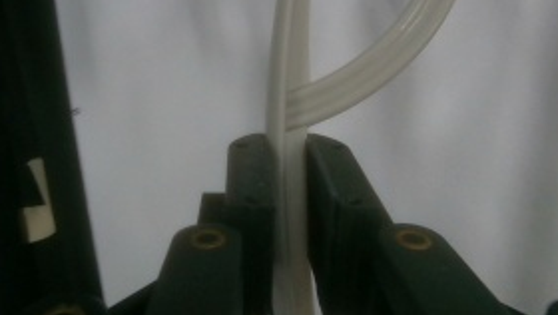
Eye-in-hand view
Which is farther from the spot the photo was taken from, the spot at (44,156) or the spot at (517,230)? the spot at (44,156)
Which is farther from the spot the photo was taken from, the spot at (228,84) or the spot at (234,206)? the spot at (228,84)
Which is farther from the spot the photo was taken from, the spot at (435,252) or the spot at (242,86)? the spot at (242,86)
Please compute the straight-line distance between the spot at (228,84) and the spot at (517,230). 10.7 cm
What is the depth value of the spot at (443,50)? 15.2 cm
